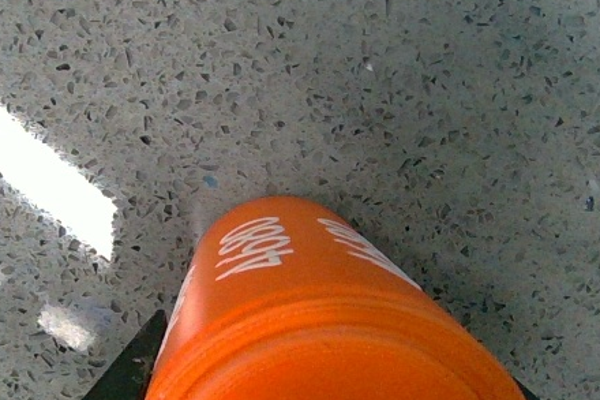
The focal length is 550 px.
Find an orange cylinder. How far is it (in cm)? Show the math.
Position in the image: (319, 396)
Edges: (157, 361), (495, 361)
Size in pixels = 495 - 157 = 338 px
Real size ≈ 3.9 cm
Depth = focal length · real size / size in pixels = 550 · 3.9 / 338 = 6.3 cm
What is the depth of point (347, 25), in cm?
12.7
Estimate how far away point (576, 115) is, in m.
0.132
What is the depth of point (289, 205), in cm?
11.9
